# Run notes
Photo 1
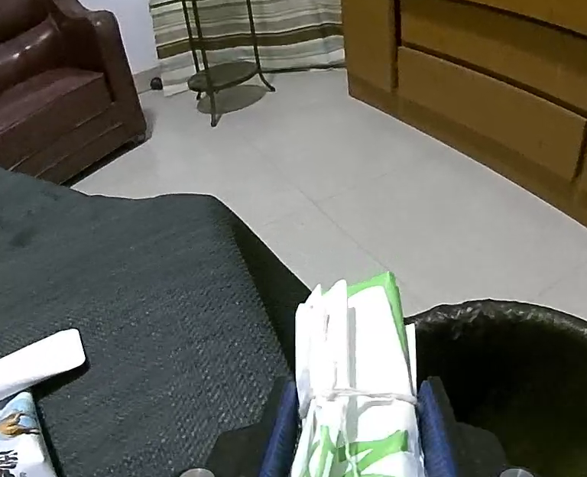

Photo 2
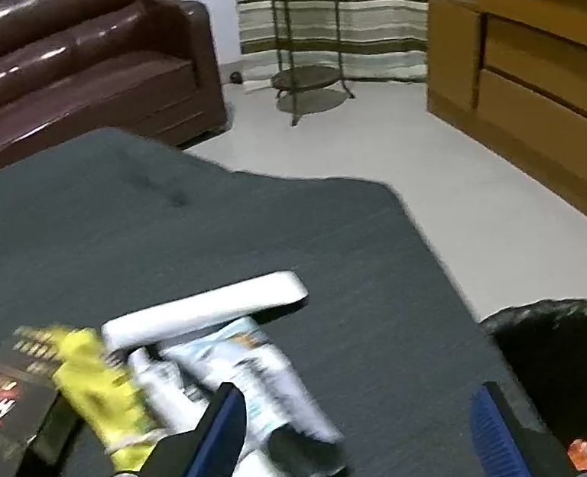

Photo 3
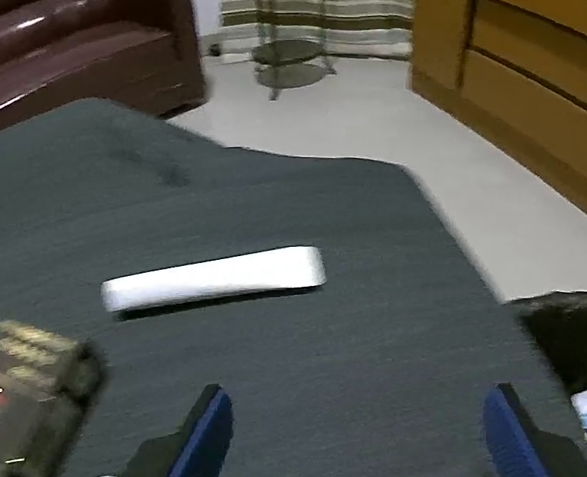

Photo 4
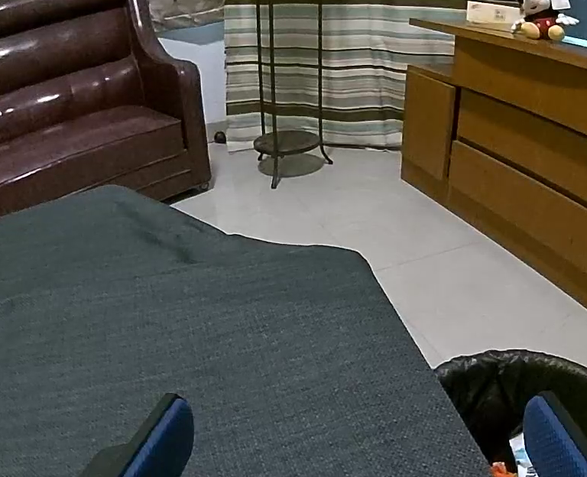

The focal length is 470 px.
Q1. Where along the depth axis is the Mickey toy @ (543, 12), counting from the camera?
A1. 46.3 inches.

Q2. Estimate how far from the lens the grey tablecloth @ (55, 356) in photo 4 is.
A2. 11.2 inches.

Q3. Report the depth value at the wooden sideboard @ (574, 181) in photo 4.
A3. 42.1 inches.

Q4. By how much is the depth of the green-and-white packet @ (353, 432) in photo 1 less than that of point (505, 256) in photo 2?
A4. 38.3 inches.

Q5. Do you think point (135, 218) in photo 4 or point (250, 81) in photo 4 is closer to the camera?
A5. Point (135, 218) in photo 4.

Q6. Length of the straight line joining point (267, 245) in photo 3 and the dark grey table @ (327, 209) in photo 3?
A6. 1.6 inches.

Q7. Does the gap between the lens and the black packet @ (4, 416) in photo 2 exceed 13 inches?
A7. No.

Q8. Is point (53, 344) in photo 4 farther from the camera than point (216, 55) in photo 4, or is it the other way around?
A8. Point (216, 55) in photo 4.

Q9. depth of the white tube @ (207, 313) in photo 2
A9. 8.2 inches.

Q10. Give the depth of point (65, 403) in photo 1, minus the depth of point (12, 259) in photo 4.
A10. -10.7 inches.

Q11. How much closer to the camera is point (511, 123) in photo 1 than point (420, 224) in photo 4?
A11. 19.8 inches.

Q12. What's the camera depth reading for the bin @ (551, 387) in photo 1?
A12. 10.6 inches.

